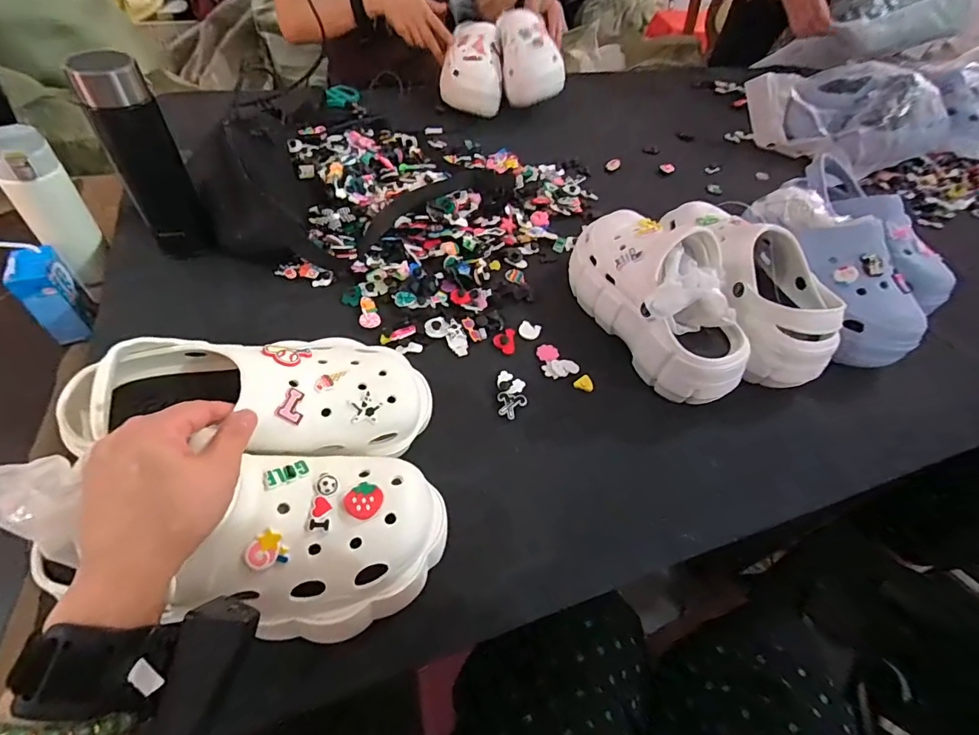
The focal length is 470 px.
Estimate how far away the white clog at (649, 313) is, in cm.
51.8
